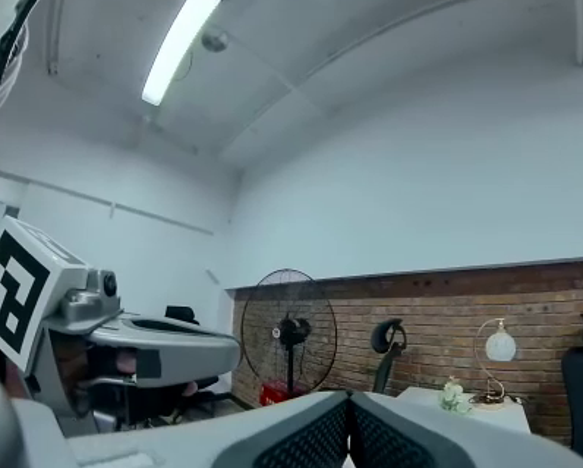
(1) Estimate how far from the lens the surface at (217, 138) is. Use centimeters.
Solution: The surface at (217, 138) sits about 284.6 centimeters away.
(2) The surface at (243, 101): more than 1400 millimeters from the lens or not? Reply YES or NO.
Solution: YES
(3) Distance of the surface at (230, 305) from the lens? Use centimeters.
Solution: The camera is 285.1 centimeters from the surface at (230, 305).
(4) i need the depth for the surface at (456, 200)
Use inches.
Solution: 39.9 inches or so.
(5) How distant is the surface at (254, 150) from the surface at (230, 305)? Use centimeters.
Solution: Around 199.0 centimeters, point to point.
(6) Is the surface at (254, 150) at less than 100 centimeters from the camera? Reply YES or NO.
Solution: NO
